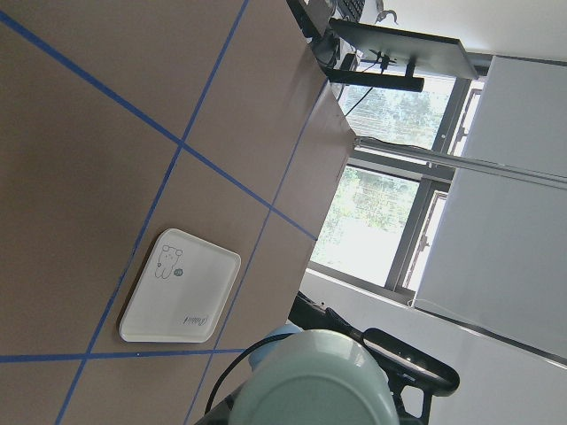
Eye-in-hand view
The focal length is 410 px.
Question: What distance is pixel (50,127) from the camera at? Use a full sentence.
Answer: Pixel (50,127) sits 53.2 centimeters from the camera.

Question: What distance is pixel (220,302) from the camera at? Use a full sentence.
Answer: Pixel (220,302) sits 99.9 centimeters from the camera.

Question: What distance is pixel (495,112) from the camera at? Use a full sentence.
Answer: Pixel (495,112) sits 256.2 centimeters from the camera.

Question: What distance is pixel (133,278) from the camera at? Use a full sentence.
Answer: Pixel (133,278) sits 73.3 centimeters from the camera.

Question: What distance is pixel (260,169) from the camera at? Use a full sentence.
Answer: Pixel (260,169) sits 99.1 centimeters from the camera.

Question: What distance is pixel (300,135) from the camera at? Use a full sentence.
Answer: Pixel (300,135) sits 112.2 centimeters from the camera.

